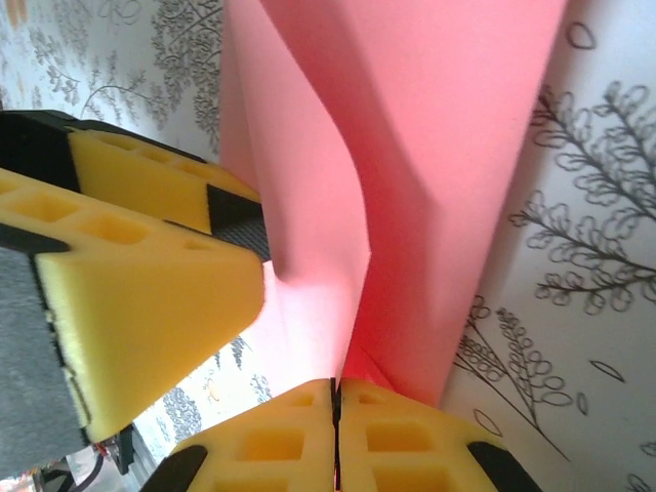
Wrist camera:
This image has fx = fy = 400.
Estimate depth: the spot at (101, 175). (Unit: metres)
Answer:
0.111 metres
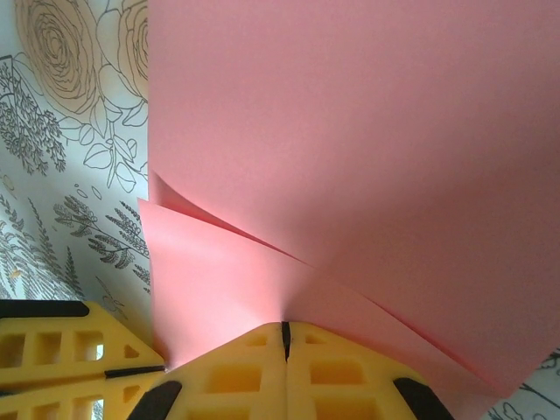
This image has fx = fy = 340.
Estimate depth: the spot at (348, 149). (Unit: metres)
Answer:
0.065 metres
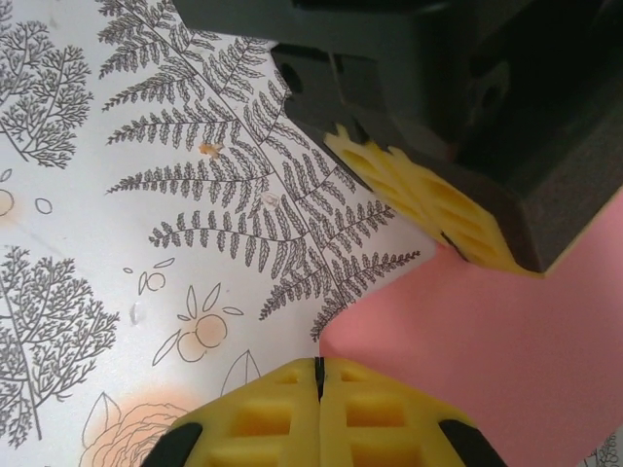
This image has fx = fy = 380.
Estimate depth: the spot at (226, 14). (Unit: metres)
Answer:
0.064 metres
